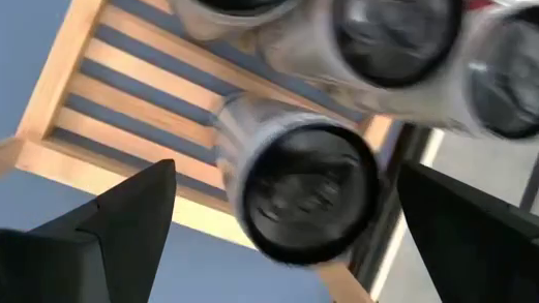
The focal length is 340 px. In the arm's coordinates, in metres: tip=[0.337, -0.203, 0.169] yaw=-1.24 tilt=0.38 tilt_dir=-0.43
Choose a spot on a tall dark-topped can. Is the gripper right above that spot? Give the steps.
Tall dark-topped can: pixel (305, 190)
Where the gripper would land: (284, 171)
Error right in the picture ≈ 0.008 m
Error up in the picture ≈ -0.007 m
Picture right, in the arm's axes = (cos(yaw), sin(yaw)) = (cos(-1.24), sin(-1.24)) = (0.325, -0.946)
Picture up, in the arm's axes = (-sin(yaw), cos(yaw)) = (0.946, 0.325)
Move = error right × picture right + error up × picture up = 0.008 × (0.325, -0.946) + (-0.007) × (0.946, 0.325) = (-0.004, -0.010) m
Target = tip + move = (0.337, -0.203) + (-0.004, -0.010) = (0.333, -0.213) m
Distance to move = √((-0.004)² + (-0.010)²) = 0.011 m
Lined up (within 0.02 m)? 0.011 < 0.02, so yes
